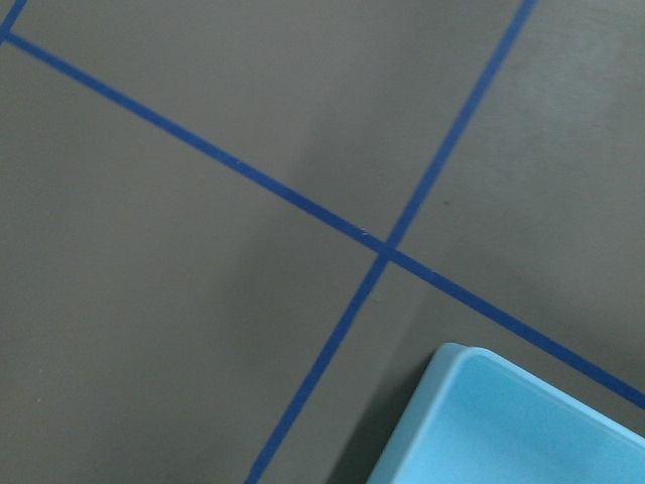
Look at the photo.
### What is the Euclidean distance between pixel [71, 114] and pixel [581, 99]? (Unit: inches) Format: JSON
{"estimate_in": 16.4}

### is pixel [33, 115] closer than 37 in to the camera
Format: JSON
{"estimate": true}

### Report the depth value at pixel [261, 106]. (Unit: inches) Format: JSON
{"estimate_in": 15.0}

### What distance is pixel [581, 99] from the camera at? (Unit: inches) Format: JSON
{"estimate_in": 14.1}

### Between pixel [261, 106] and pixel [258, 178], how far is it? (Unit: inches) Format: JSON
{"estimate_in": 2.4}

